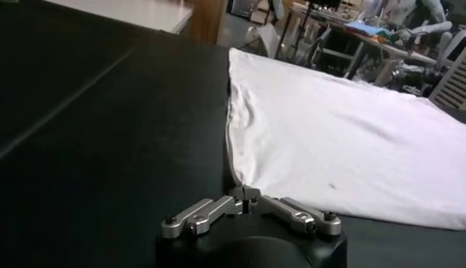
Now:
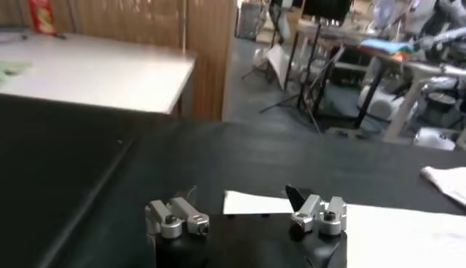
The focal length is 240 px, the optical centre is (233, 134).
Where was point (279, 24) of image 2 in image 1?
[274, 3]
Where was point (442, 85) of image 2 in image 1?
[411, 73]
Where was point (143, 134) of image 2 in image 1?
[153, 39]
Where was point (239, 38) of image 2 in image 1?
[233, 15]
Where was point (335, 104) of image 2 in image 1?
hidden
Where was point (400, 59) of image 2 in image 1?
[377, 41]
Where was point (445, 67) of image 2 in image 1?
[412, 51]
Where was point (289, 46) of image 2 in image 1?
[281, 28]
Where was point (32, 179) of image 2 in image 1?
[74, 45]
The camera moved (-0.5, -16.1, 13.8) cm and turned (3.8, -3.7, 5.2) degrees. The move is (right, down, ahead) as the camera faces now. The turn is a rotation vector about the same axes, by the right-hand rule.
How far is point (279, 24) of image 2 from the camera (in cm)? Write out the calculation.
Same point in image 1: (274, 3)
Lens distortion: small
With the camera's turn undone = (274, 3) rotated by (-3.8, 3.7, -5.2) degrees = (277, 18)
Shift in y = 18 - 24 = -6 px, too small to triangulate
Estimated depth ≈ 348.6 cm
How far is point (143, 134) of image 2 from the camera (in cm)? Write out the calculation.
Same point in image 1: (153, 39)
Lens distortion: small
With the camera's turn undone = (153, 39) rotated by (-3.8, 3.7, -5.2) degrees = (164, 65)
Shift in y = 65 - 134 = -69 px
Pixels from centre = 65 - 134 = -69 px
Depth = (focal length * move down - pixels from centre * move ahead) / shift = (240 * (-16.1) - (-69) * 13.8) / (-69) = (-3864 - (-952.2)) / (-69) = -2911.8 / (-69) = 42.2 cm
